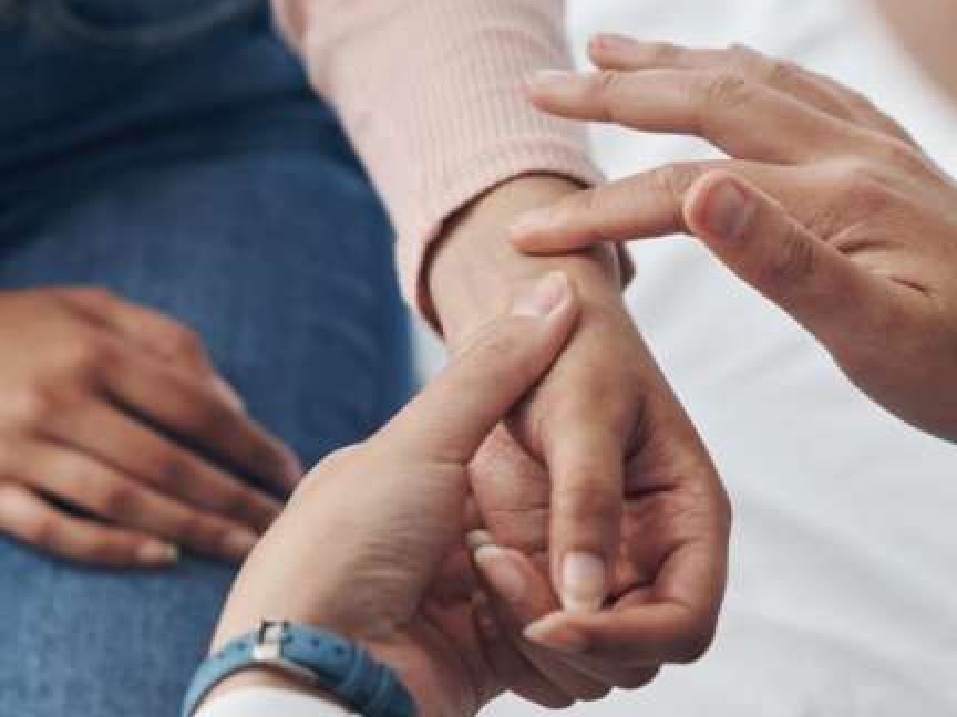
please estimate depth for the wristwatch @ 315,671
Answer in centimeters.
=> 83.2 cm
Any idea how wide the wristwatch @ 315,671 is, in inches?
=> 0.6 in
